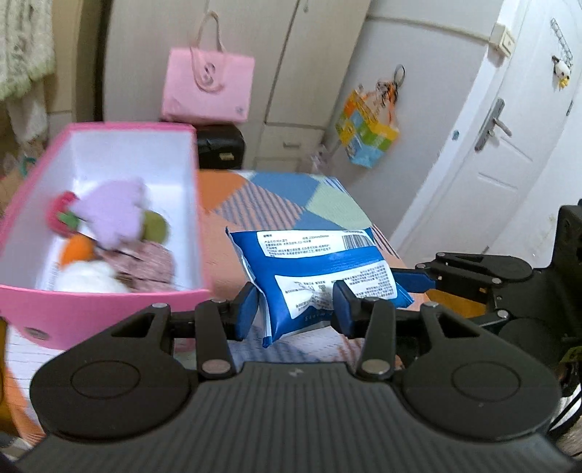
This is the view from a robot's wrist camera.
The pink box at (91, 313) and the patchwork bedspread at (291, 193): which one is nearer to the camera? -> The pink box
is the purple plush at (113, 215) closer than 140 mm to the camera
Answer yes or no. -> No
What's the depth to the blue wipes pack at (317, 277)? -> 167 mm
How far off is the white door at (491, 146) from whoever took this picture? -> 809 mm
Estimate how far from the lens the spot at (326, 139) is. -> 1376 mm
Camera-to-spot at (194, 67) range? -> 789 mm
